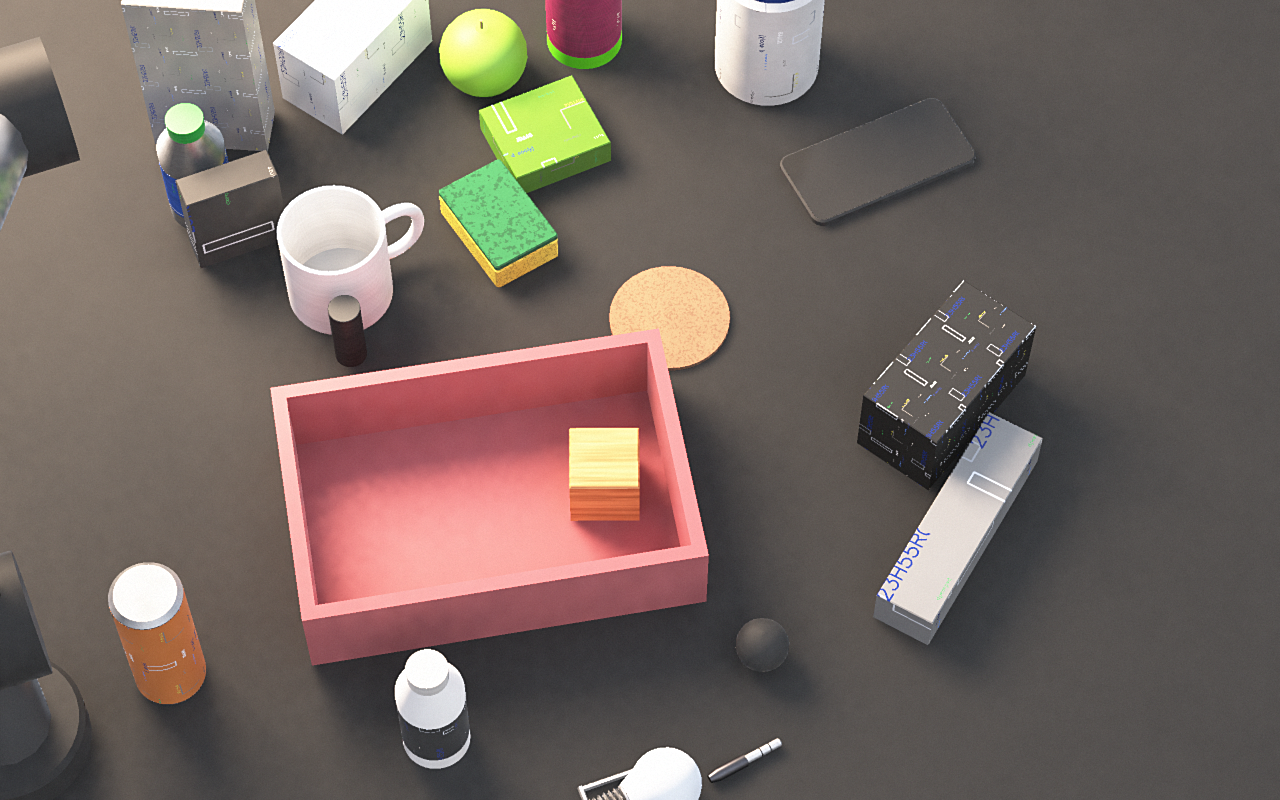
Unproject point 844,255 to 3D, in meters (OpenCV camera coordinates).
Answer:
(0.166, -0.117, 2.320)

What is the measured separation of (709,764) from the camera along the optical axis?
2091 millimetres

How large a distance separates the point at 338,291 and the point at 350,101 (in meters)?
0.210

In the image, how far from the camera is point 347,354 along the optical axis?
7.373 feet

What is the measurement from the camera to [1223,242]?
7.634ft

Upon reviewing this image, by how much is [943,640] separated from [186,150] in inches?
27.75

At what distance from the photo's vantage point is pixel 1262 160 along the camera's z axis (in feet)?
7.772

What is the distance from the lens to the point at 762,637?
210.0 centimetres

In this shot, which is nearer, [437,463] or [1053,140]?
[437,463]

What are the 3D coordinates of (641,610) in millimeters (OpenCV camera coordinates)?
(1, 159, 2152)

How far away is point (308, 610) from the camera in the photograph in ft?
6.794

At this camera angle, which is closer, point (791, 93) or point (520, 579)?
point (520, 579)

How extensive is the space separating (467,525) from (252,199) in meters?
0.318

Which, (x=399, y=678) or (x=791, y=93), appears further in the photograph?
(x=791, y=93)

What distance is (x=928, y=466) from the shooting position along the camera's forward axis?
2.179 metres

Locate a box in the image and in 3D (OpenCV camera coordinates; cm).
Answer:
[945, 384], at (23.2, -1.2, 217.0)

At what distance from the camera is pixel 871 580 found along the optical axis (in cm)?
216.8

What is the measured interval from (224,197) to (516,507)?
0.339m
